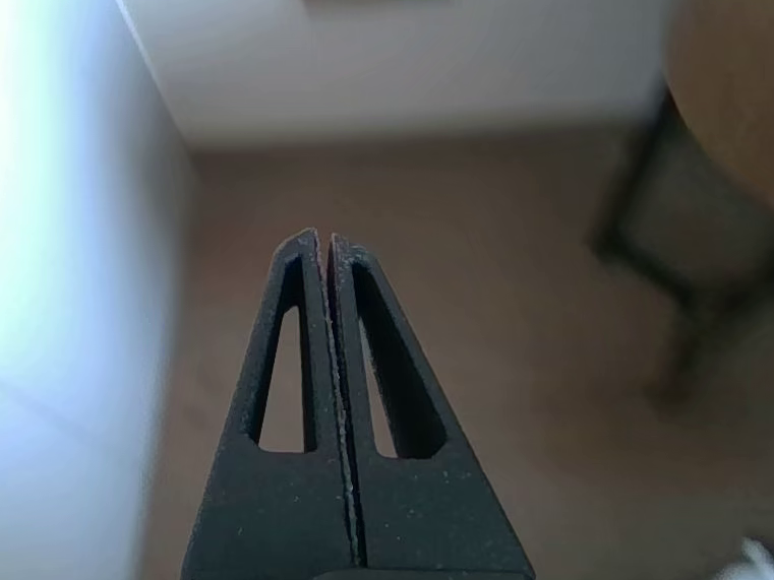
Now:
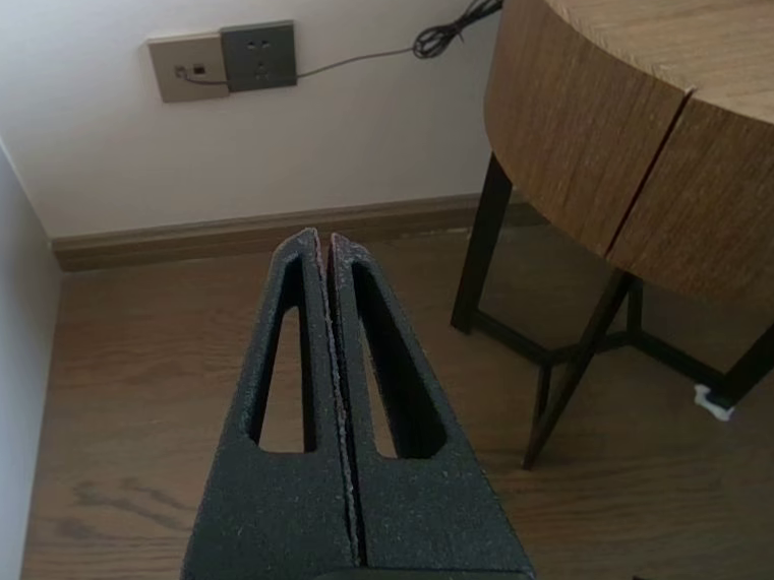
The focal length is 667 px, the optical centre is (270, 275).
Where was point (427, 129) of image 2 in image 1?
[586, 33]
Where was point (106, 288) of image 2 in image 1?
[234, 186]
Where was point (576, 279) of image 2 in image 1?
[736, 206]
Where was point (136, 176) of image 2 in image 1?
[269, 76]
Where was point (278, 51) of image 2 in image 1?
out of view
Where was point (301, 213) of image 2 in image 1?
[435, 119]
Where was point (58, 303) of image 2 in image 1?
[188, 198]
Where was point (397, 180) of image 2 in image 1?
[544, 87]
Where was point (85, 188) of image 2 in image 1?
[219, 87]
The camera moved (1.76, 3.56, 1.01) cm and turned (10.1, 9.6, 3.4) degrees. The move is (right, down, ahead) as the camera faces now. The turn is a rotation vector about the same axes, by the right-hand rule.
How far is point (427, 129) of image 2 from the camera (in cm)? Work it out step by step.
Match in image 1: (586, 33)
Lens distortion: small
With the camera's turn undone = (586, 33) rotated by (-10.1, -9.6, -3.4) degrees = (437, 156)
Shift in y = 156 - 129 = 27 px
Pixels from centre = 156 - 275 = -119 px
Depth = (focal length * move down - pixels from centre * move ahead) / shift = (667 * 3.56 - (-119) * 1.01) / 27 = (2374.52 - (-120.19)) / 27 = 2494.71 / 27 = 92.4 cm
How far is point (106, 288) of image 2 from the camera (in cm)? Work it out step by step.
Match in image 1: (234, 186)
Lens distortion: small
With the camera's turn undone = (234, 186) rotated by (-10.1, -9.6, -3.4) degrees = (118, 309)
Shift in y = 309 - 288 = 21 px
Pixels from centre = 309 - 275 = 34 px
Depth = (focal length * move down - pixels from centre * move ahead) / shift = (667 * 3.56 - 34 * 1.01) / 21 = (2374.52 - 34.34) / 21 = 2340.18 / 21 = 111.4 cm
